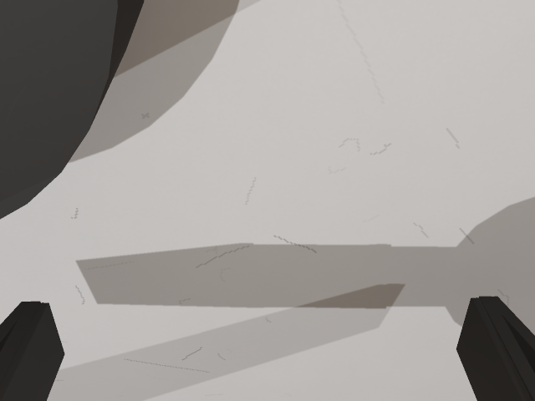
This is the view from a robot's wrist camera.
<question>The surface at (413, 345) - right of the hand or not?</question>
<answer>Yep</answer>
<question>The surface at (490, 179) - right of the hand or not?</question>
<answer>Yep</answer>
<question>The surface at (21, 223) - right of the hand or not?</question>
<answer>Nope</answer>
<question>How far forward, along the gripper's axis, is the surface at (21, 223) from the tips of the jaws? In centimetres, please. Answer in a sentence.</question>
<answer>The remaining forward travel before the fingers are even with the surface at (21, 223) is 1.2 cm.</answer>
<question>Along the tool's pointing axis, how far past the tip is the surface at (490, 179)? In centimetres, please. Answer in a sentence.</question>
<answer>The forward distance from the fingertips along the tool axis to the surface at (490, 179) is 0.7 cm.</answer>
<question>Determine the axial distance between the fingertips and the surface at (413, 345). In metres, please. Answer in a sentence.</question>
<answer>The gripper's remaining advance to be level with the surface at (413, 345) is 0.017 m.</answer>
